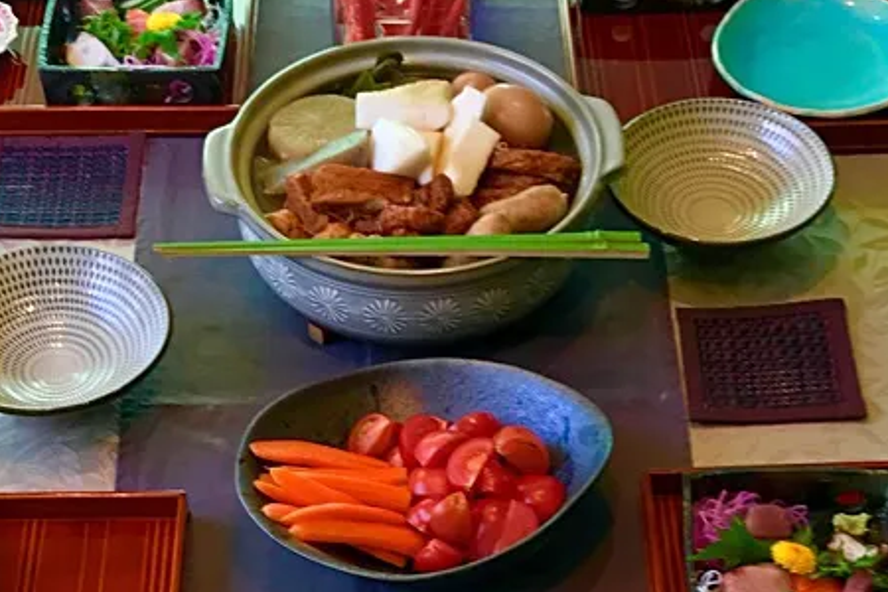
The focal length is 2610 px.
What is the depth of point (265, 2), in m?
2.09
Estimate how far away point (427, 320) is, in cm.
171.9
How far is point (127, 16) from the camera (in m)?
1.99
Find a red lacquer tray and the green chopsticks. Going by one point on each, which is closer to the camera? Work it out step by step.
Red lacquer tray: at (685, 36), depth ≈ 203.2 cm
Green chopsticks: at (431, 245), depth ≈ 167.6 cm
Compare the depths: 167.6 < 203.2
Answer: green chopsticks
